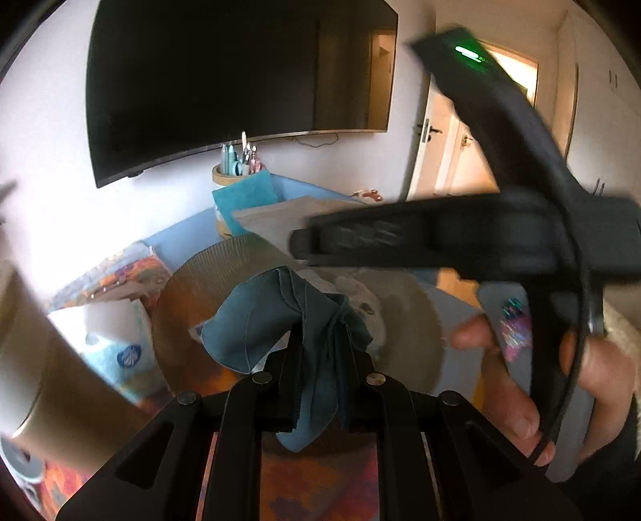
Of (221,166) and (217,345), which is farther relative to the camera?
(221,166)

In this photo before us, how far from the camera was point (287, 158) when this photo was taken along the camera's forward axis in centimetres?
66.7

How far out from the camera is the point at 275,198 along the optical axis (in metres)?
0.403

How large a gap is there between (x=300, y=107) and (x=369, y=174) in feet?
2.491

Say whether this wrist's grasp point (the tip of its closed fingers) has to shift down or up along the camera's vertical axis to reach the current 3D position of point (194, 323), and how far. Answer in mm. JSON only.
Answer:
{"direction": "down", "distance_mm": 22}

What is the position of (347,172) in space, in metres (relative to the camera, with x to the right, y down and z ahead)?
(0.127, -0.403, 0.986)

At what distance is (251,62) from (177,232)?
1.173 ft

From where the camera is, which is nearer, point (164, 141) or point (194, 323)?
point (194, 323)

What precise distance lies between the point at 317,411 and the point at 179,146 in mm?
389

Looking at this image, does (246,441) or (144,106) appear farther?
(144,106)

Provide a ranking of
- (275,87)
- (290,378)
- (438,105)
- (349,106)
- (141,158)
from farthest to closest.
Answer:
(438,105), (349,106), (275,87), (141,158), (290,378)

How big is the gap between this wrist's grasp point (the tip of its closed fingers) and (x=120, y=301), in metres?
0.170

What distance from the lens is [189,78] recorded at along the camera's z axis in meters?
0.249

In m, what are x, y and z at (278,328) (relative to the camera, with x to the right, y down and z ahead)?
(-0.020, 0.031, 0.122)

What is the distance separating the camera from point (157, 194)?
1.286 ft

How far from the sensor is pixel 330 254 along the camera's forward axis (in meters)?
0.107

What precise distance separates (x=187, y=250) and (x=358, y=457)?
1.322 feet

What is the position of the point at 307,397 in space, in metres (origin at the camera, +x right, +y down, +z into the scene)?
(-0.005, 0.060, 0.103)

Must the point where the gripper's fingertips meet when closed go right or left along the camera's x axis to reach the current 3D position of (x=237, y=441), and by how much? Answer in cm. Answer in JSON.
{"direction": "left", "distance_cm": 2.0}

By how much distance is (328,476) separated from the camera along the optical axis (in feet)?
0.503

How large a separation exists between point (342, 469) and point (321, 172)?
0.857 meters

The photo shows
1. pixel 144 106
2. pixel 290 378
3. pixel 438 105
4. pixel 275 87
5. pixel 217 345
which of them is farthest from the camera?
pixel 438 105

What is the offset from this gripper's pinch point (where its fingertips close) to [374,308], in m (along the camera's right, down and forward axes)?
(0.061, 0.009, 0.127)

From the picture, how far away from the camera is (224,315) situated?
0.130m

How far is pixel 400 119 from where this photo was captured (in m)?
1.125

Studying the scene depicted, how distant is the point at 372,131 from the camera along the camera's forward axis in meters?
0.780

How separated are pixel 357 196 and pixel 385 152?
0.321m
